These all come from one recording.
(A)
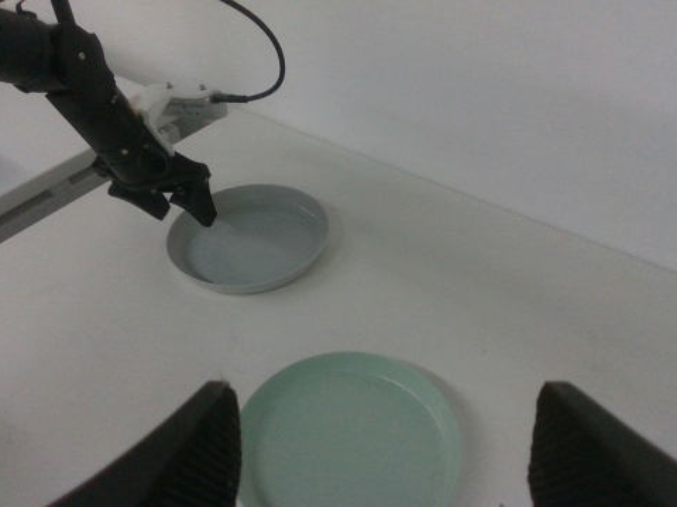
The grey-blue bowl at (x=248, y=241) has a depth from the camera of 73.6 centimeters.
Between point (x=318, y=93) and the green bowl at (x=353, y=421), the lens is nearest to the green bowl at (x=353, y=421).
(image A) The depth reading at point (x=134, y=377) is 59.6 centimeters.
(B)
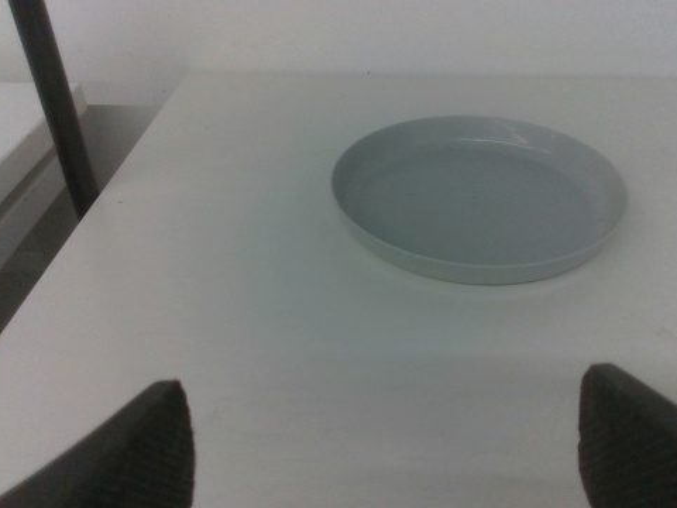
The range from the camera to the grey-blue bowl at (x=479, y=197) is 41.8 centimeters.
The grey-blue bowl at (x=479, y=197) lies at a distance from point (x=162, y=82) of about 36.5 centimeters.
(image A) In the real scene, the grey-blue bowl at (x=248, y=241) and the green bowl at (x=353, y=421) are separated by 27.9 centimeters, point to point.
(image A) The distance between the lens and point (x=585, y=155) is 64.7 centimeters.
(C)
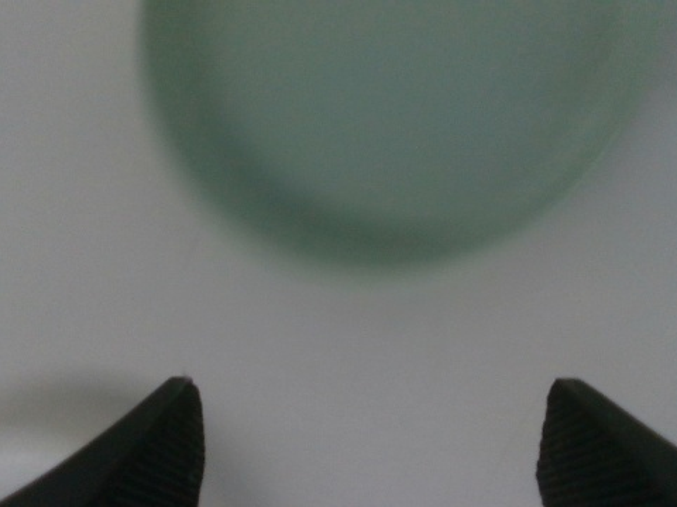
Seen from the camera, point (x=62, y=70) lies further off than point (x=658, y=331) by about 5.2 centimeters.
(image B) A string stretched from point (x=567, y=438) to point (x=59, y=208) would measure 46.9 centimeters.
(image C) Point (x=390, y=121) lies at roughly 24.0 centimeters from the camera.
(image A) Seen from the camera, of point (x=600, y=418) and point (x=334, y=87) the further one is point (x=334, y=87).
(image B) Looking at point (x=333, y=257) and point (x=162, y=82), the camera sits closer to point (x=333, y=257).
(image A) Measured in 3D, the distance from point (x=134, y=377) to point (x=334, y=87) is 44.1 centimeters.
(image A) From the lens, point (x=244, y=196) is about 78.9 centimeters away.
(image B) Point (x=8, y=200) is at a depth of 51.0 centimeters.
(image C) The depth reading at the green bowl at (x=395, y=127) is 23.9 centimeters.
